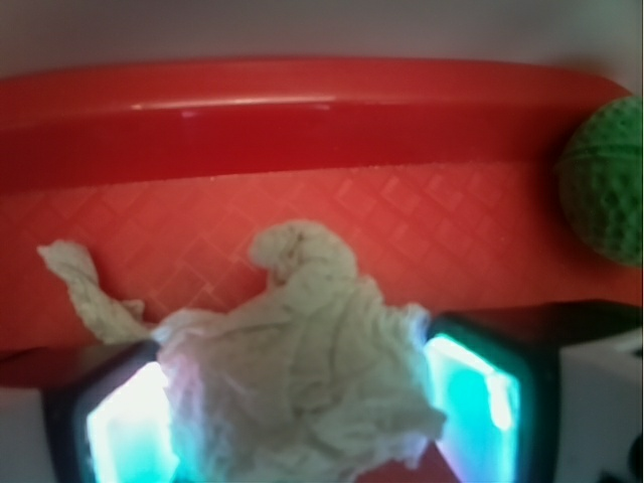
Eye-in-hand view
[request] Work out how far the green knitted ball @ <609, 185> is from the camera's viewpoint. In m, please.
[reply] 0.060 m
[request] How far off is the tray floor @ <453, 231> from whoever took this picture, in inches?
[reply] 3.1 in
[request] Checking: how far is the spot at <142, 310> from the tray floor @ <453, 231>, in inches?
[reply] 2.8 in
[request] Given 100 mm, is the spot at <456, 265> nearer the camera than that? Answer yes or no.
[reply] yes
